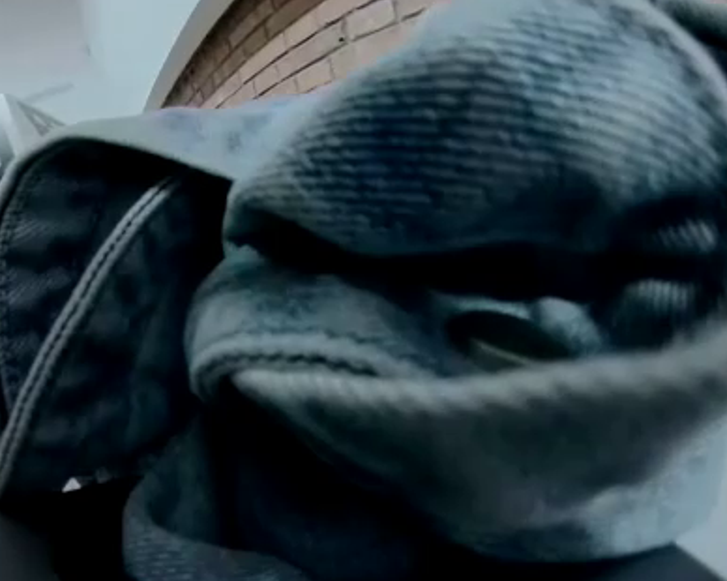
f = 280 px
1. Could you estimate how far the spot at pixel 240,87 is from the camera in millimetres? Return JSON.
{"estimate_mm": 718}
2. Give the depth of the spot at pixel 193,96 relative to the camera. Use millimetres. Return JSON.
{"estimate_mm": 894}
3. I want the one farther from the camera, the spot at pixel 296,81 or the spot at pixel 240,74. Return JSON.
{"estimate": "spot at pixel 240,74"}
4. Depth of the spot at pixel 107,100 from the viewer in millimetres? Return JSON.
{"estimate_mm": 1194}
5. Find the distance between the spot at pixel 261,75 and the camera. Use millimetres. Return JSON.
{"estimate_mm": 654}
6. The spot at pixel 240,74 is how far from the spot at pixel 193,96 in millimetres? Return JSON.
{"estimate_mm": 383}
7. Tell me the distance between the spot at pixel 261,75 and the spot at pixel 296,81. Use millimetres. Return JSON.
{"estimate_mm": 150}
